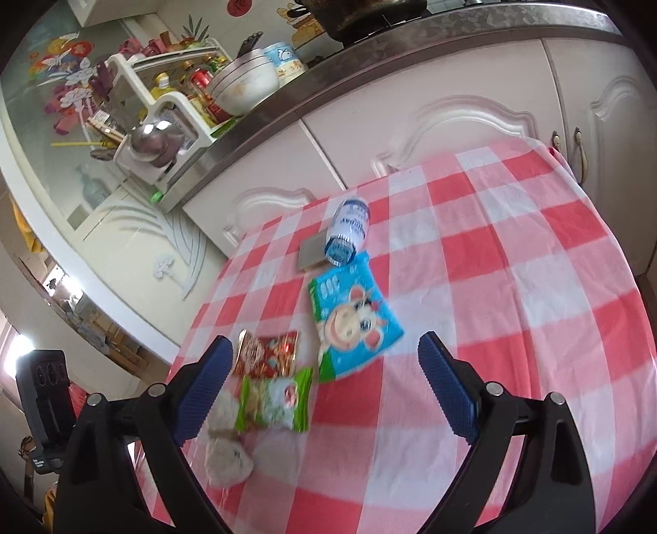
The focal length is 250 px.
### I'm checking: the blue cartoon-cow packet near <353, 321> further than 0.25 metres from the camera?
A. Yes
B. No
B.

### Is distance camera to the dish rack near <201, 129> smaller than 0.8 metres?
A. Yes
B. No
A.

### Between the blue cartoon-cow packet near <353, 321> and point <393, 479>, what's the distance?
A. 0.24 metres
B. 0.13 metres
B.

